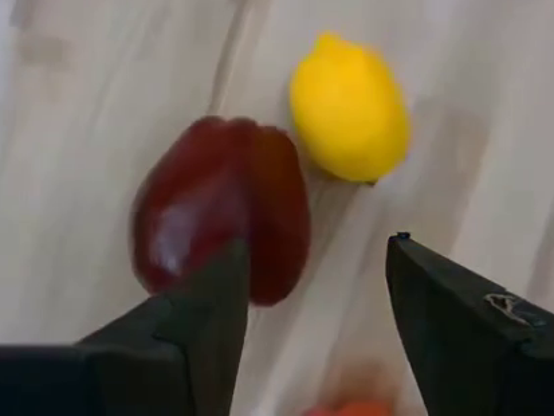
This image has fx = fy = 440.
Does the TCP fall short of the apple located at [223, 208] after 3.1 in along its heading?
no
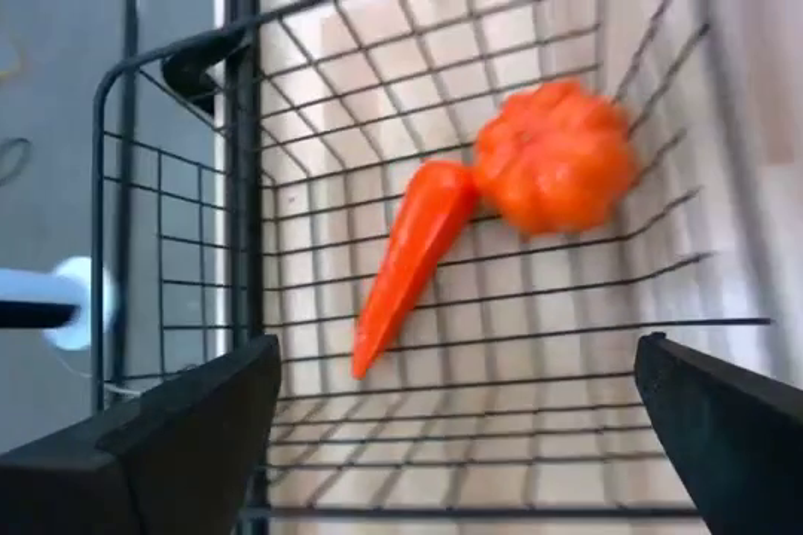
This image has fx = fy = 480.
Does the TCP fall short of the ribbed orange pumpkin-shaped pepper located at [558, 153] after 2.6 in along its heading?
yes
